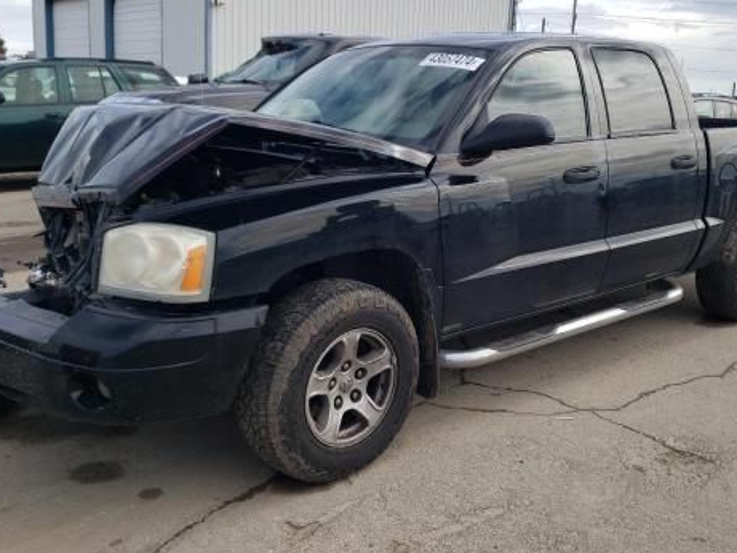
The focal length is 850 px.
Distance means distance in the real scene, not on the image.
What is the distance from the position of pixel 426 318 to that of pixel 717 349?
2.66 metres

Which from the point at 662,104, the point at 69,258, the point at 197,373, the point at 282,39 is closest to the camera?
the point at 197,373

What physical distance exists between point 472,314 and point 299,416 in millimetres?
1073

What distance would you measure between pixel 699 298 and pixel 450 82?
2.92 metres

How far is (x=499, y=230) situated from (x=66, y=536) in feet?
7.27

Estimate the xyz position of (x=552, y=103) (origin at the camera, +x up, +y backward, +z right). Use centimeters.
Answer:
(90, -440, 96)

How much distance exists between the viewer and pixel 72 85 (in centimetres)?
1202

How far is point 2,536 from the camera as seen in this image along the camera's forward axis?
312 centimetres

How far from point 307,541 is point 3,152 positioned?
33.0 ft

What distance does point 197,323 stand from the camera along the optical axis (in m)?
3.01

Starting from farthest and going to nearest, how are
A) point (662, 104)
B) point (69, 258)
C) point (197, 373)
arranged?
point (662, 104), point (69, 258), point (197, 373)

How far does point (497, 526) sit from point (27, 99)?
1052 cm

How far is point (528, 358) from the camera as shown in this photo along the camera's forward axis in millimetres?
5141

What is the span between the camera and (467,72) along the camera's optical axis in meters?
4.10

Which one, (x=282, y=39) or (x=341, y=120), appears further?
(x=282, y=39)

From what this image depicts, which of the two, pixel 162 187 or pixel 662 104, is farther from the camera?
pixel 662 104

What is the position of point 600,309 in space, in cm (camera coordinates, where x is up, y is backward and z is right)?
(-20, -506, 138)

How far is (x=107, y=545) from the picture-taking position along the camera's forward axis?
3.07 m

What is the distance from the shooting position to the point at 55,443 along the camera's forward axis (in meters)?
3.89

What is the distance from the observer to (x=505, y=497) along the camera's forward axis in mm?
3429

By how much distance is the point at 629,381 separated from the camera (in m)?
4.82

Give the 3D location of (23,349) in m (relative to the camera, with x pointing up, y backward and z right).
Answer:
(-0.26, -3.12, -1.25)

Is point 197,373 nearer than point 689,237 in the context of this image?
Yes
